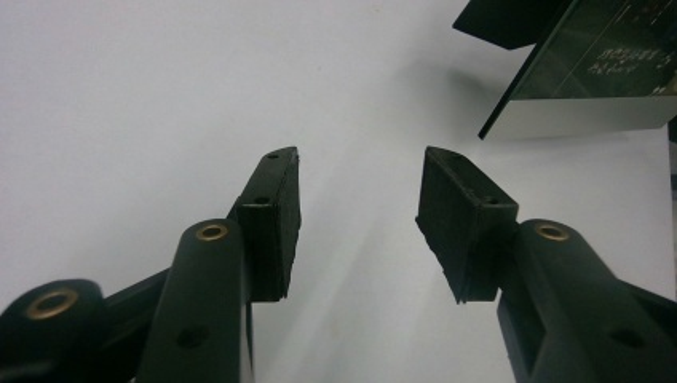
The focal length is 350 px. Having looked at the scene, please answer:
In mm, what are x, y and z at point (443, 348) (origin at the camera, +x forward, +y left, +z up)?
(158, -48, -72)

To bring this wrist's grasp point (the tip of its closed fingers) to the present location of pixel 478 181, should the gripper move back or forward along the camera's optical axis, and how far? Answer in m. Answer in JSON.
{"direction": "back", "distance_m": 0.021}

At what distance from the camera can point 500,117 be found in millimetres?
190

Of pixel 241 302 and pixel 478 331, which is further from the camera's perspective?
pixel 478 331

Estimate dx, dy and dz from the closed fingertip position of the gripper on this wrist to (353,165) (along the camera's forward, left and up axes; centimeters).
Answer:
(9.3, -0.4, 1.1)

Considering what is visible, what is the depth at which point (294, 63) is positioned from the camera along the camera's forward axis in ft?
0.769

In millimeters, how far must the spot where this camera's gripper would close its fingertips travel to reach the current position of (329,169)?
89

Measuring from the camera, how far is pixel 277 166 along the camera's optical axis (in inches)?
3.89

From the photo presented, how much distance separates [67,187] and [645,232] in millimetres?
331

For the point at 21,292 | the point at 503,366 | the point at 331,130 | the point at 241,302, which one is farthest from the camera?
the point at 331,130

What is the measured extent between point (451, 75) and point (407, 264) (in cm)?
15.9

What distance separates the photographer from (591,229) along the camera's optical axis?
21.4cm

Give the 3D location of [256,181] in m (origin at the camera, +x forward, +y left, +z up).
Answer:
(0.091, 0.022, 0.003)

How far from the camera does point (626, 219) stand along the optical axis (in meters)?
0.224

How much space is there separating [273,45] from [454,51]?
14.4 cm

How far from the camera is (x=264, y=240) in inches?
3.23

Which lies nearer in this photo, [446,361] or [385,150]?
[446,361]

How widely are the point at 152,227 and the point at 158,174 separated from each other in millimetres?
29

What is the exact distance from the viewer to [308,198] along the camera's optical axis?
184 millimetres

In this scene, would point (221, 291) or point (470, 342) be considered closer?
point (221, 291)

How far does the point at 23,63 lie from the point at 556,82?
0.948 feet

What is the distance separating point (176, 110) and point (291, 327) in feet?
0.441

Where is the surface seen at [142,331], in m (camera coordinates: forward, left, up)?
(0.065, 0.037, -0.026)

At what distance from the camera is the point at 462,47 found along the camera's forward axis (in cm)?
28.5

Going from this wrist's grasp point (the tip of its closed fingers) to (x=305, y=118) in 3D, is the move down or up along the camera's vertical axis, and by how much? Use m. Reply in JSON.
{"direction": "up", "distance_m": 0.040}

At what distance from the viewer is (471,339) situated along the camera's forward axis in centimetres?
16.3

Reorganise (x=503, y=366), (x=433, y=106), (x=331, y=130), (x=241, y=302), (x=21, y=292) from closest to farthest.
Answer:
1. (x=241, y=302)
2. (x=21, y=292)
3. (x=503, y=366)
4. (x=331, y=130)
5. (x=433, y=106)
